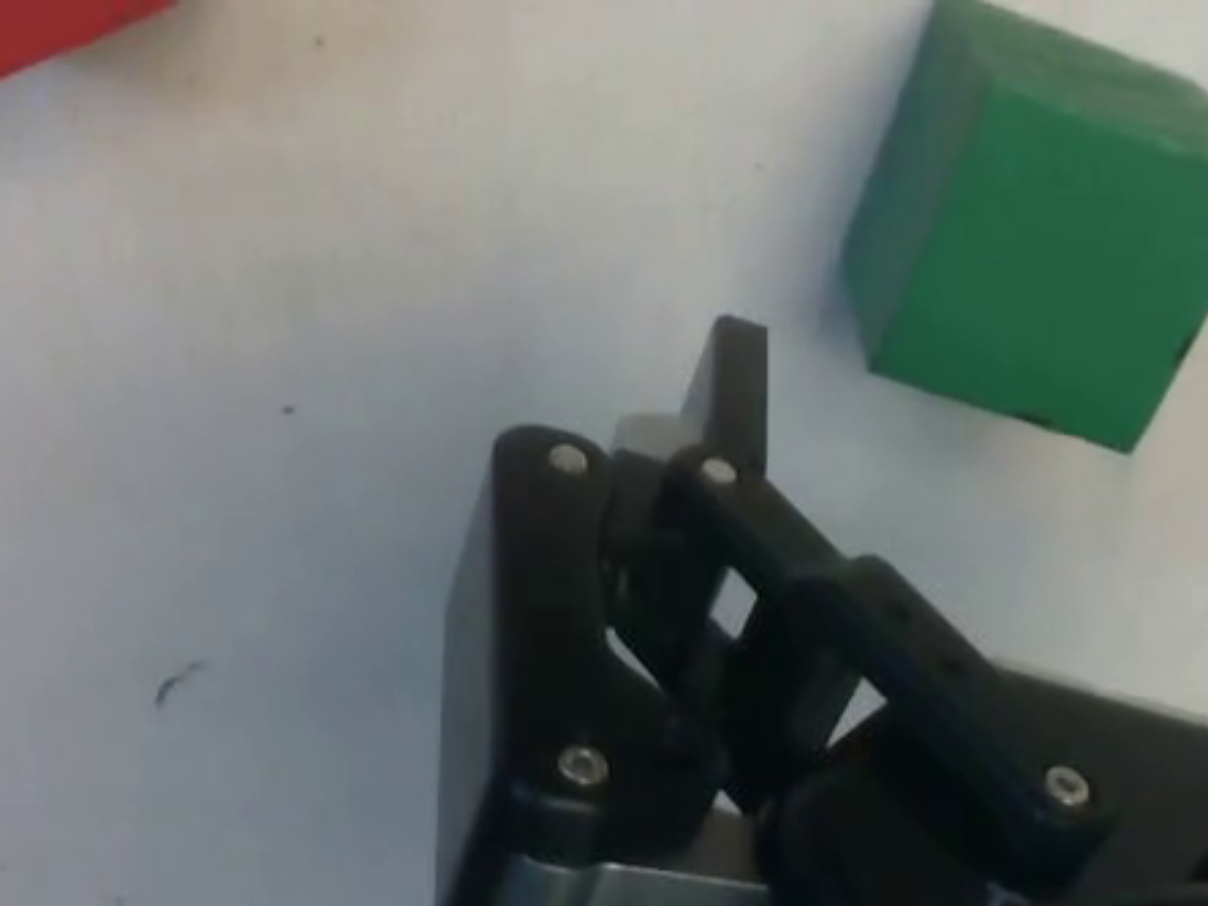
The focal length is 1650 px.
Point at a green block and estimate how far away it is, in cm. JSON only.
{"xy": [1062, 205], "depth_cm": 24.3}
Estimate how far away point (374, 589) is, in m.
0.343
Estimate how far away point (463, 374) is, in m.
0.315
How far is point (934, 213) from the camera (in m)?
0.246
